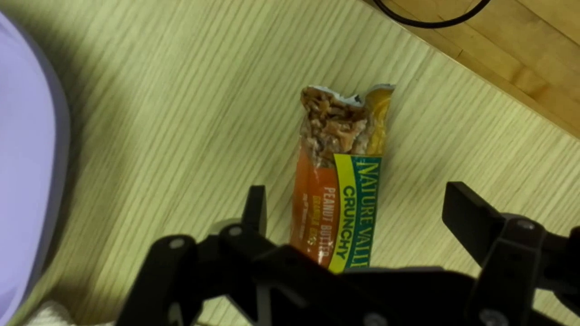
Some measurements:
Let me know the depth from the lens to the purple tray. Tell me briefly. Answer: I'd say 14.6 cm.
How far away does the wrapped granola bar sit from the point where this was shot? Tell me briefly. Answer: Around 15.6 cm.
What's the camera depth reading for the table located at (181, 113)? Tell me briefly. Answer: Its depth is about 17.6 cm.
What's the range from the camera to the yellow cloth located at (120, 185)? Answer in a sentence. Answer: I can't tell, because I don't see any yellow cloth.
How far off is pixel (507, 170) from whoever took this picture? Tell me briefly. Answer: Estimated at 18.2 cm.
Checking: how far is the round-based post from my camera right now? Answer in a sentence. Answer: I don't see the round-based post anywhere in the frame.
